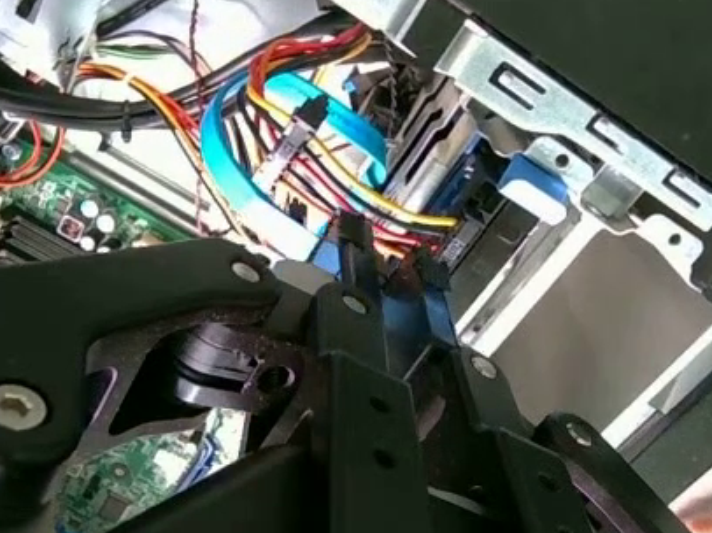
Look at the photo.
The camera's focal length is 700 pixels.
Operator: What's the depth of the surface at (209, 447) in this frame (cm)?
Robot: 37.8 centimeters
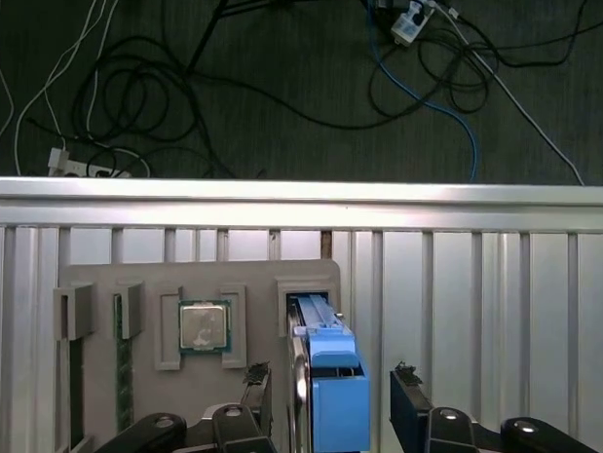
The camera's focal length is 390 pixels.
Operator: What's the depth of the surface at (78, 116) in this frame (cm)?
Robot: 109.8 centimeters
